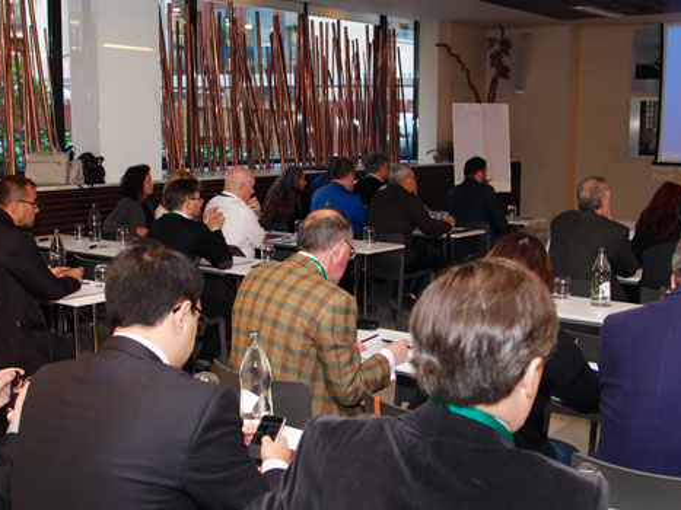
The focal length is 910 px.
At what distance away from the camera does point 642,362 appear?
2448 mm

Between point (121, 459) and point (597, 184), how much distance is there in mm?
4318

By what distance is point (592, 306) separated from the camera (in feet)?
15.2

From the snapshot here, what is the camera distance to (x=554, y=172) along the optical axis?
12.6 m

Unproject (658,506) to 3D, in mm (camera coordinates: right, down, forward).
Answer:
(791, 626, 2256)

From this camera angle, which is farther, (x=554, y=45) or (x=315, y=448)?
(x=554, y=45)

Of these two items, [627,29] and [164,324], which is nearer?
[164,324]

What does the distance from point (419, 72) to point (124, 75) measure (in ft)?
16.2

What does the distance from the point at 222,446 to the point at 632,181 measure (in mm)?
11275

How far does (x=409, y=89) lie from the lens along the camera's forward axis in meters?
12.2

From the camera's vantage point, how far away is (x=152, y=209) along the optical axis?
25.0ft

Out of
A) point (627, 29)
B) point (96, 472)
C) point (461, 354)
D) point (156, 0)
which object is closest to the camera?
point (461, 354)

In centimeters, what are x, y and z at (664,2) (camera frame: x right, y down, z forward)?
(347, -271, 972)

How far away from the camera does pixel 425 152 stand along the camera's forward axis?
486 inches

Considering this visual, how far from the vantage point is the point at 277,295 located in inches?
126

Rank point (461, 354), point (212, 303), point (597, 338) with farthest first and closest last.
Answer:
point (212, 303) > point (597, 338) > point (461, 354)

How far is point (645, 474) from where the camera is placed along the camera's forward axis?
2231 millimetres

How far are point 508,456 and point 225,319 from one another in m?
4.65

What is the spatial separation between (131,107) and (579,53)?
263 inches

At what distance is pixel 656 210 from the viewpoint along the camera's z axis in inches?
229

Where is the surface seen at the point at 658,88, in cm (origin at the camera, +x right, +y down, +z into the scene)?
(411, -216, 1171)

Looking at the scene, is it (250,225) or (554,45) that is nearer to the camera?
(250,225)

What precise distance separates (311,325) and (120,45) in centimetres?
593
